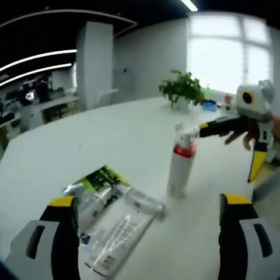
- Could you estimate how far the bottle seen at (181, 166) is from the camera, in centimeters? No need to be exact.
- I'd estimate 21 centimeters.
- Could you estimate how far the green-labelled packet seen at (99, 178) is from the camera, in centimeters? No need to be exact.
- I'd estimate 32 centimeters.
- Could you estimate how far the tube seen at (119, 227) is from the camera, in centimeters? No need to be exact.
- I'd estimate 18 centimeters.
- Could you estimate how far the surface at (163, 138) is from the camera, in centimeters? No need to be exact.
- I'd estimate 54 centimeters.
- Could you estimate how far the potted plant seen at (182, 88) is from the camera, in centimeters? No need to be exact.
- I'd estimate 86 centimeters.
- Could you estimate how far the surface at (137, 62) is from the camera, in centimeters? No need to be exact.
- I'd estimate 280 centimeters.
